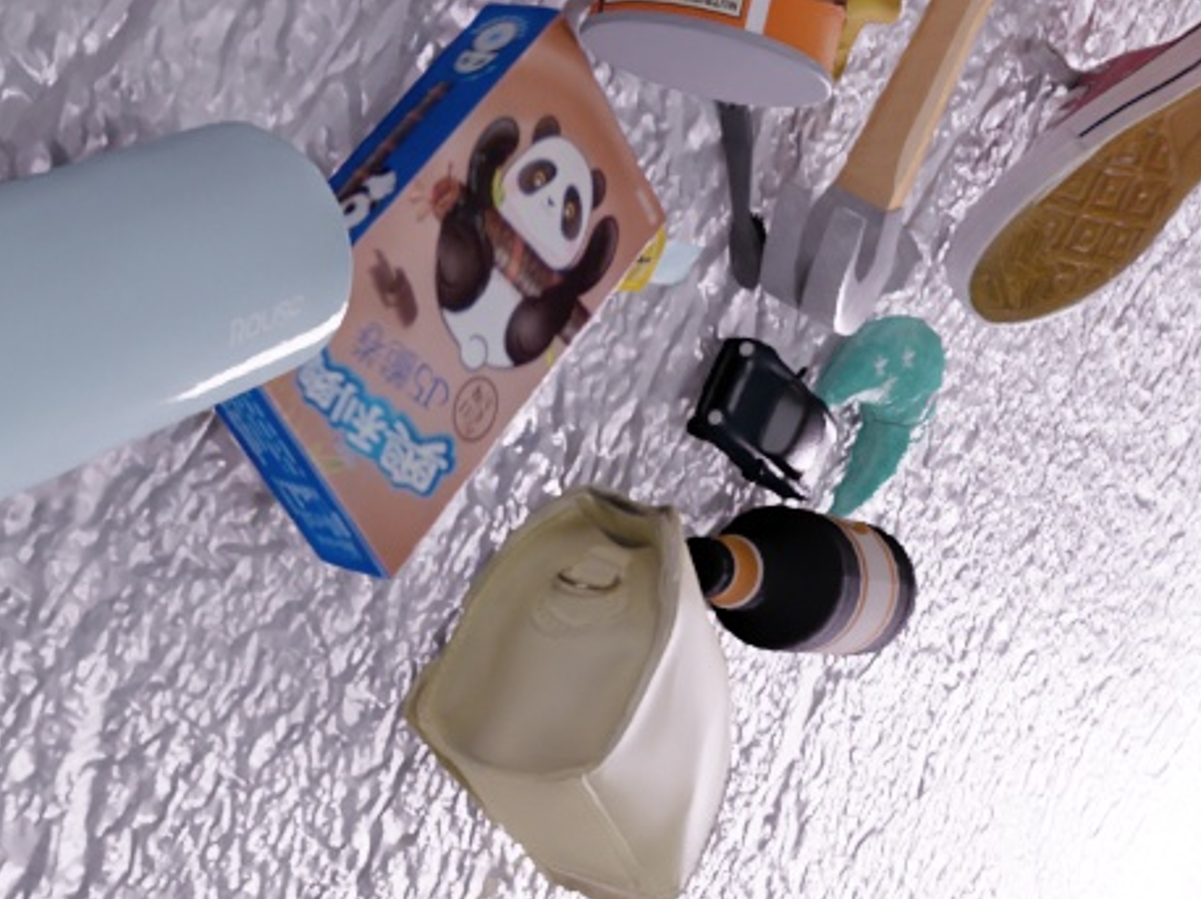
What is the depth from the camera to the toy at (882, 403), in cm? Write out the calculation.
Edges: (935, 329), (829, 512)
True size parallel to the image plane ≈ 9.3 cm
Size in pixels = √((935 - 829)² + (512 - 329)²) = 211 px
Focal length ≈ 2410 px
Depth = focal length · true size / size in pixels = 2410 · 9.3 / 211 = 106.2 cm
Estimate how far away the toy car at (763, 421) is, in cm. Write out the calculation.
Edges: (708, 370), (834, 467)
True size parallel to the image plane ≈ 6.3 cm
Size in pixels = √((834 - 708)² + (467 - 370)²) = 159 px
Depth = focal length · true size / size in pixels = 2410 · 6.3 / 159 = 95.5 cm
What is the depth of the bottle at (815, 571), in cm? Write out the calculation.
Edges: (691, 564), (915, 581)
True size parallel to the image plane ≈ 9.2 cm
Size in pixels = √((915 - 691)² + (581 - 564)²) = 225 px
Depth = focal length · true size / size in pixels = 2410 · 9.2 / 225 = 98.5 cm
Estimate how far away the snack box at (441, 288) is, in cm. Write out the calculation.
Edges: (601, 85), (267, 484)
True size parallel to the image plane ≈ 15.0 cm
Size in pixels = √((601 - 267)² + (484 - 85)²) = 520 px
Depth = focal length · true size / size in pixels = 2410 · 15.0 / 520 = 69.5 cm
